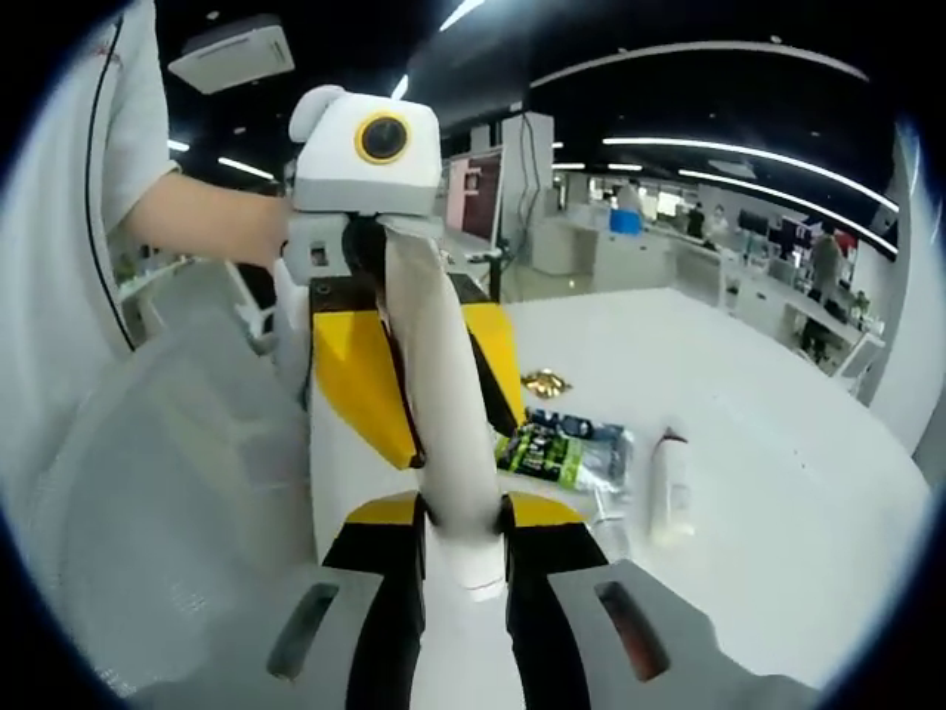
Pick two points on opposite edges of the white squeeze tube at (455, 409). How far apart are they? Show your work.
Real size ≈ 1.9 cm
Edges: (412, 418), (483, 404)
Apparent size = √((483 − 412)² + (418 − 404)²) = 72 px
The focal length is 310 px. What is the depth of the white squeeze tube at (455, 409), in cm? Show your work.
Depth = focal length × real size / apparent size = 310 × 1.9 / 72 = 8.2 cm
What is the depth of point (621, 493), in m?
0.274
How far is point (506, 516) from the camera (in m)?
0.094
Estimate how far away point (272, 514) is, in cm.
24.5
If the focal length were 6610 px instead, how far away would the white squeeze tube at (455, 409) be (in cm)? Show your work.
Depth = focal length × real size / apparent size = 6610 × 1.9 / 72 = 174.4 cm
